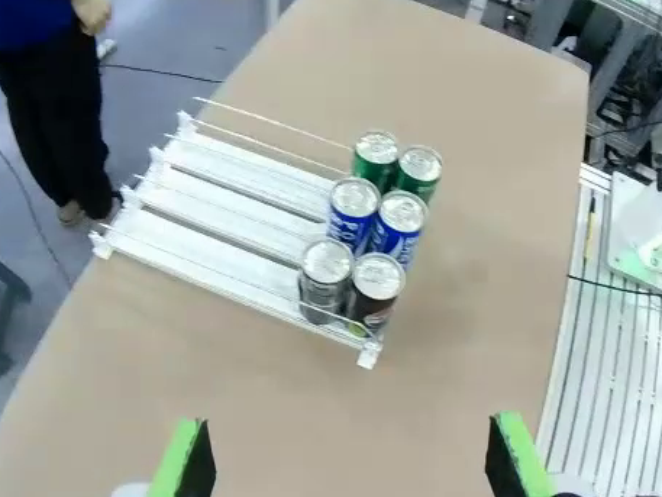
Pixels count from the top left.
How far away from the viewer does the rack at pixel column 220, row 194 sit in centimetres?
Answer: 69.1 centimeters.
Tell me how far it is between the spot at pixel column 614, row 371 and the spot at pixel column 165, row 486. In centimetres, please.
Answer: 84.2 centimeters.
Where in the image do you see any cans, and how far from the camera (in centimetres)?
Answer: column 365, row 218, 53.3 centimeters
